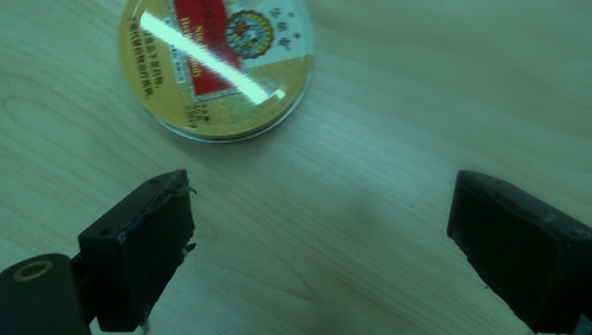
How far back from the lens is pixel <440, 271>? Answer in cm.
13.1 cm
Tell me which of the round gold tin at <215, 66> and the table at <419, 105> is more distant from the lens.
The table
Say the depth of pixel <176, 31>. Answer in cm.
10.7 cm
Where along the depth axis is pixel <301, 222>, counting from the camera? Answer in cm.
12.7 cm
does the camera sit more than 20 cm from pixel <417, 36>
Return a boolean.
False
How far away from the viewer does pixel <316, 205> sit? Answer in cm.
12.8 cm
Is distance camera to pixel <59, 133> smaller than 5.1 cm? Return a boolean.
False
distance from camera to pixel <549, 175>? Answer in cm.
13.9 cm
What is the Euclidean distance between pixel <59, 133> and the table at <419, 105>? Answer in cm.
15.3 cm
